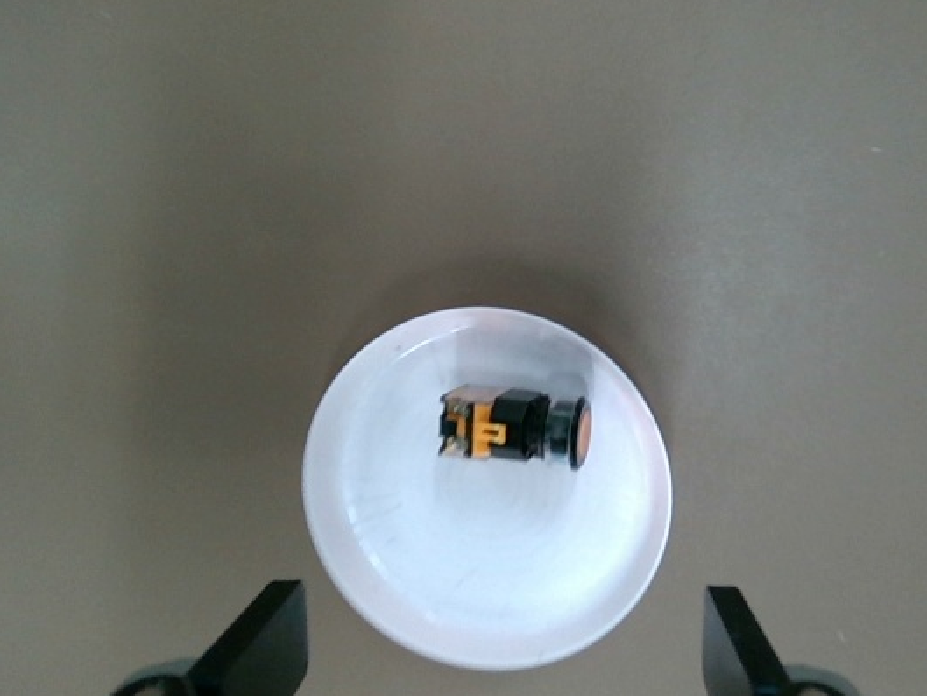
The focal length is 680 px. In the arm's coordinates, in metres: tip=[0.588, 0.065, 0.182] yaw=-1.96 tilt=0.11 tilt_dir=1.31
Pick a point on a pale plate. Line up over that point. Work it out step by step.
Pale plate: at (495, 563)
Where the gripper would land: (565, 446)
Error right in the picture ~ -0.040 m
Error up in the picture ~ -0.073 m
Picture right, in the arm's axes = (cos(yaw), sin(yaw)) = (cos(-1.96), sin(-1.96)) = (-0.379, -0.925)
Picture up, in the arm's axes = (-sin(yaw), cos(yaw)) = (0.925, -0.379)
Move = error right * picture right + error up * picture up = -0.040 * (-0.379, -0.925) + (-0.073) * (0.925, -0.379) = (-0.052, 0.065) m
Goal = tip + move = (0.588, 0.065) + (-0.052, 0.065) = (0.536, 0.130) m
Length of the move = sqrt((-0.052)**2 + 0.065**2) = 0.083 m
Lined up already (within 0.02 m)? 0.083 >= 0.02, so no
